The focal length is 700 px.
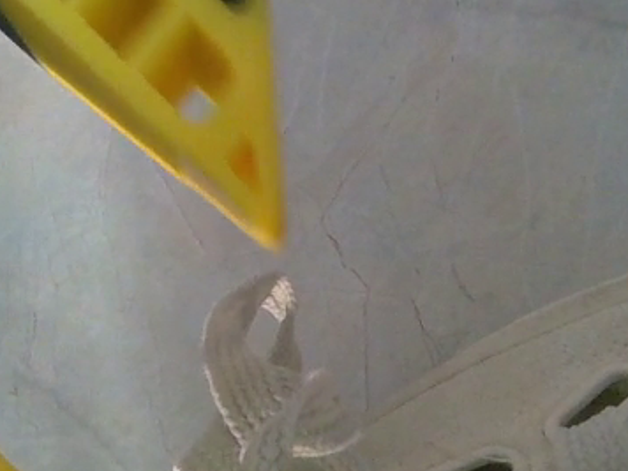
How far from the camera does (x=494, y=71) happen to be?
0.250 metres

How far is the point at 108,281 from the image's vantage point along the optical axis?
0.963ft

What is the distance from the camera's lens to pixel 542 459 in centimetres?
12.8

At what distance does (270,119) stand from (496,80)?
0.165 meters

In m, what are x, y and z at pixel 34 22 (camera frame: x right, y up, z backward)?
(-0.035, 0.027, -0.085)

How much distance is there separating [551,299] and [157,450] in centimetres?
14.4

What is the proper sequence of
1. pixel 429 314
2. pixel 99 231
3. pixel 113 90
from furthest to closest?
1. pixel 99 231
2. pixel 429 314
3. pixel 113 90

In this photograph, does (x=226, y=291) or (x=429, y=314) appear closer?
(x=429, y=314)

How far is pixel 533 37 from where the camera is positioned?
24.9 cm

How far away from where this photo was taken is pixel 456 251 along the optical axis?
22.7 centimetres

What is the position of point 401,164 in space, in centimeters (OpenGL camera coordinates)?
(3.0, 2.5, -25.1)

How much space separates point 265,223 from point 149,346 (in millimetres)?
179

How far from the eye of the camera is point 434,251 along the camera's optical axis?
230 millimetres

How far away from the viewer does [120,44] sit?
94mm

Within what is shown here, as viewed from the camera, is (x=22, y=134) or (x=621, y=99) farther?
(x=22, y=134)

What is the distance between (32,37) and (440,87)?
18.9cm

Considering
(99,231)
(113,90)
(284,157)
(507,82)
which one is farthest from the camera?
(99,231)

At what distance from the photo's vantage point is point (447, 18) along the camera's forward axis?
10.65 inches

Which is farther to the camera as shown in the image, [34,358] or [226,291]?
[34,358]

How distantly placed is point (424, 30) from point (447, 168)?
0.064 metres

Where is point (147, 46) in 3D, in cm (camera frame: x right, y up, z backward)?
(-2.3, 2.6, -9.3)

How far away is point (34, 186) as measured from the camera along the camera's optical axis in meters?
0.349
